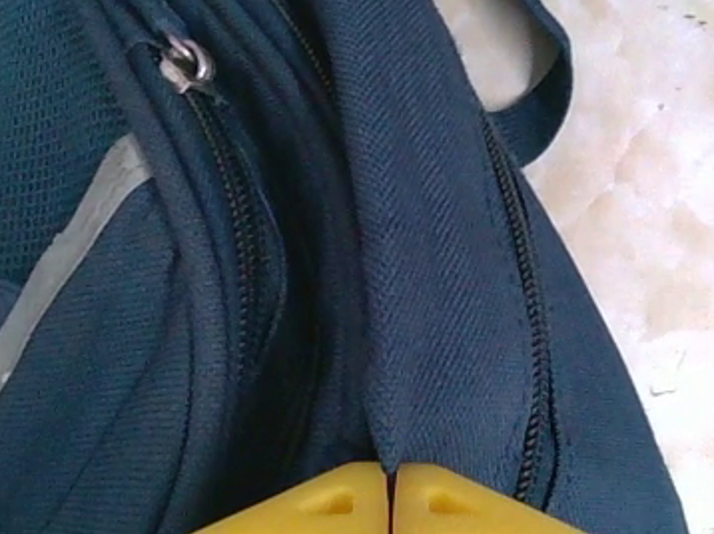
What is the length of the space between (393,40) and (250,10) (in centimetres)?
3.8

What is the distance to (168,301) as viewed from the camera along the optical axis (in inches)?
5.10

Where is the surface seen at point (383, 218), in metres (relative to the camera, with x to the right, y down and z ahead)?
(0.004, -0.007, 0.106)

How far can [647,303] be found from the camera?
25.0cm

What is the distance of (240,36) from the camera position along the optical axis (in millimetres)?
144

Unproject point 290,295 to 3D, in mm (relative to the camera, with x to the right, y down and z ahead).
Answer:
(-11, 5, 131)

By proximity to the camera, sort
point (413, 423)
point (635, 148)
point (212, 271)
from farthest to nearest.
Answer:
point (635, 148), point (212, 271), point (413, 423)

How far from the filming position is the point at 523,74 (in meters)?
0.262

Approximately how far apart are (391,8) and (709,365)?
174mm

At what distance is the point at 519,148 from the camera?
0.255m

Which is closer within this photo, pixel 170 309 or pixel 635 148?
pixel 170 309

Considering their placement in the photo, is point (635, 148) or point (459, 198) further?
point (635, 148)

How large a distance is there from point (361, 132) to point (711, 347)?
18.0cm

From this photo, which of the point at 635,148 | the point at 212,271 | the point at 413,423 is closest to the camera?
the point at 413,423

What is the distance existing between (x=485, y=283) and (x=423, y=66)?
0.123 ft

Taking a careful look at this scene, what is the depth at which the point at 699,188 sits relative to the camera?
250mm

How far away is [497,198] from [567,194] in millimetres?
147

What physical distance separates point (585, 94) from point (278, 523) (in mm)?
215

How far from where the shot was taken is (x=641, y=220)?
252mm

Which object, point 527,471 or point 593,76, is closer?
point 527,471

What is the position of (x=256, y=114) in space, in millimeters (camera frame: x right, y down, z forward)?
(-18, -27, 140)

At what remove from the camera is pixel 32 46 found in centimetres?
15.7

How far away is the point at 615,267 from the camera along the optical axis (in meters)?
0.253
